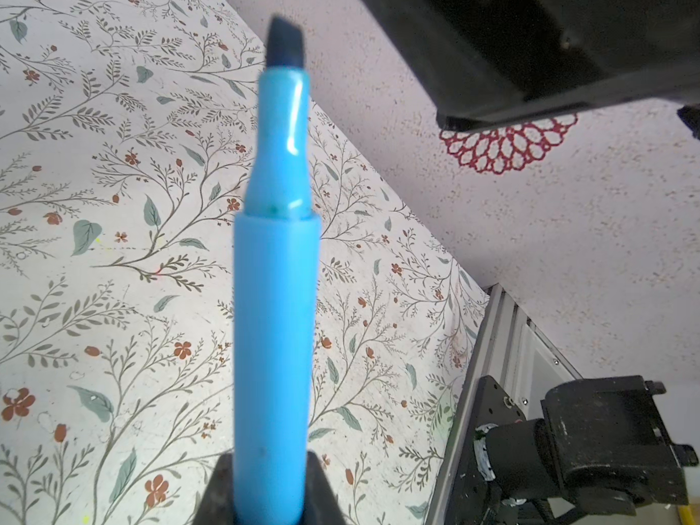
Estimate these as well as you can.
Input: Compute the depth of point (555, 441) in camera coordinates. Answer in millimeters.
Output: 338mm
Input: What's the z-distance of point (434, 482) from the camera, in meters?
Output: 0.344m
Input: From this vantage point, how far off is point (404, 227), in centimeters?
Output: 55.4cm
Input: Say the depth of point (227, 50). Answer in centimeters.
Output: 49.7cm
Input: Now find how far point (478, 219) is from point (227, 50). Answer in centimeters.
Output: 46.5cm
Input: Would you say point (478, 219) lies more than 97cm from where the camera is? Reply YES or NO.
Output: NO
